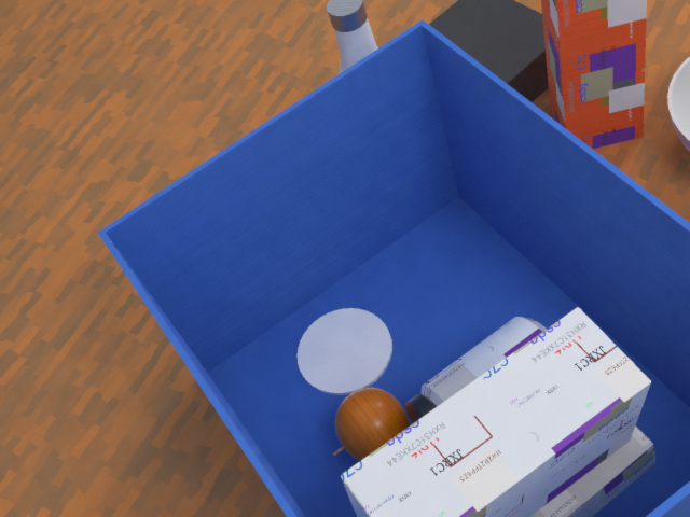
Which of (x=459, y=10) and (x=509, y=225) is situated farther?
(x=459, y=10)

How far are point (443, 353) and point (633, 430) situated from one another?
24.1 cm

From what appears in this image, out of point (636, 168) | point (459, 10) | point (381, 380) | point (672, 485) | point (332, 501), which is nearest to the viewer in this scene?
point (672, 485)

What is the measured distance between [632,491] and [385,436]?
0.19 metres

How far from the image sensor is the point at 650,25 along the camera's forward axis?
988 mm

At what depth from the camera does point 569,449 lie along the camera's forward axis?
53.4 cm

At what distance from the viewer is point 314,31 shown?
1108 mm

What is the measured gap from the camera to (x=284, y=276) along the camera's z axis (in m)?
0.84

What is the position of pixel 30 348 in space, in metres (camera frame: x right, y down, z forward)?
(-0.310, 0.089, 0.932)

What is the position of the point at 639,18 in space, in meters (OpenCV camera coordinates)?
(0.246, -0.200, 0.788)

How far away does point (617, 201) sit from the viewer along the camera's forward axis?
0.64 meters

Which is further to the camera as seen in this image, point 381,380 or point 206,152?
point 206,152

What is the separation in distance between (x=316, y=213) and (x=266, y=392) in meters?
0.17

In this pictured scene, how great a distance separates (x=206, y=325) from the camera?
2.694ft

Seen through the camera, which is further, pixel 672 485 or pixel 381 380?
pixel 381 380

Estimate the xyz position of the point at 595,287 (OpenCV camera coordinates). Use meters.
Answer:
(0.200, 0.023, 0.756)

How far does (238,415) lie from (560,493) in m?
0.32

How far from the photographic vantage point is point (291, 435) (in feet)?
2.65

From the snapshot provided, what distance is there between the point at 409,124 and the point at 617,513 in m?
0.35

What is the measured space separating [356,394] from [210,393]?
18.6cm

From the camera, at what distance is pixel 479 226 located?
88.7cm

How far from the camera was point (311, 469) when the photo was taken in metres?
0.78

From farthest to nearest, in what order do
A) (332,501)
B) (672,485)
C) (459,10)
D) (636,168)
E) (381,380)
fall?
(459,10)
(636,168)
(381,380)
(332,501)
(672,485)
